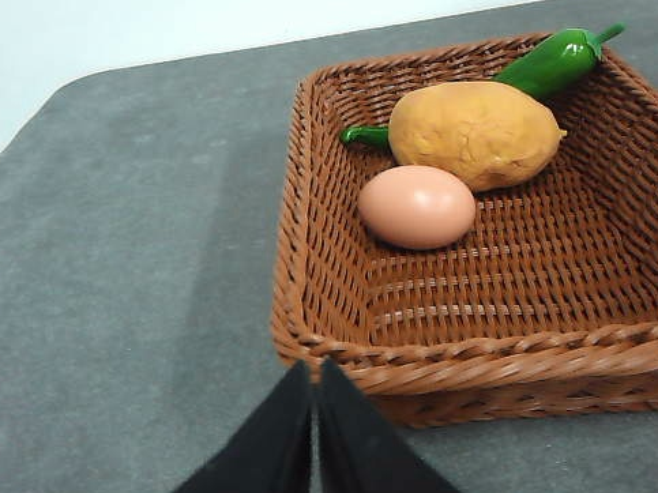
Need depth of the egg at 417,206 from the camera. In cm, please. Digits only.
30.5
Need depth of the wicker basket at 510,379 from the camera. In cm, please. Digits only.
19.4
Need depth of the green pepper at 557,63 from the camera. In cm, please. Digits only.
36.7
